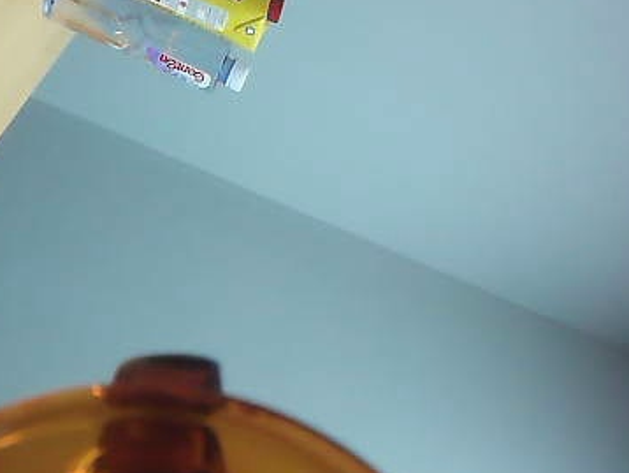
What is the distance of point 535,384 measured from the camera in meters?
2.70

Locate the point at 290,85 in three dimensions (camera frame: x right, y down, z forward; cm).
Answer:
(-7.3, -45.5, 243.1)

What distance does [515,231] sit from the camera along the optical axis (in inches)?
105.27

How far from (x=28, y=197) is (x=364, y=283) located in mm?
1116

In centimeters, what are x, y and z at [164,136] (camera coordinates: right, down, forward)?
(-50.1, -33.5, 264.7)

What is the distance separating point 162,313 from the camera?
2265 mm

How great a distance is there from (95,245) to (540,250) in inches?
56.58

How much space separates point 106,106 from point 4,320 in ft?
2.90

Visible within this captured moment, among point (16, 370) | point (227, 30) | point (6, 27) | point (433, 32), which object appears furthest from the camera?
point (433, 32)

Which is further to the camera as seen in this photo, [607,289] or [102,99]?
[607,289]

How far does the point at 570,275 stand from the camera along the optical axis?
276.2 cm

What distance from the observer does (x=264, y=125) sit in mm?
2557

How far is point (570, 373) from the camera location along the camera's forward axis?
9.121 ft

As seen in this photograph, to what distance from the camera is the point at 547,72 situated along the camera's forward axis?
2261 millimetres

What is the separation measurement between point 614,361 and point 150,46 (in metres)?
2.42

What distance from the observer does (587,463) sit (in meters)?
2.57

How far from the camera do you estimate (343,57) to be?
2331 millimetres

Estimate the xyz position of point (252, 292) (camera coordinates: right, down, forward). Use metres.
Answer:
(-0.194, 0.175, 2.472)

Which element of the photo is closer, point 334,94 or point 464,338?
point 334,94

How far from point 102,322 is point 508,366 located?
53.29 inches

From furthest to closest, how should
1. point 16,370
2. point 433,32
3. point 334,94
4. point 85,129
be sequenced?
point 85,129 → point 334,94 → point 433,32 → point 16,370

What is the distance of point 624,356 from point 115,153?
189.9 cm

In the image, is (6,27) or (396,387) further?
(396,387)
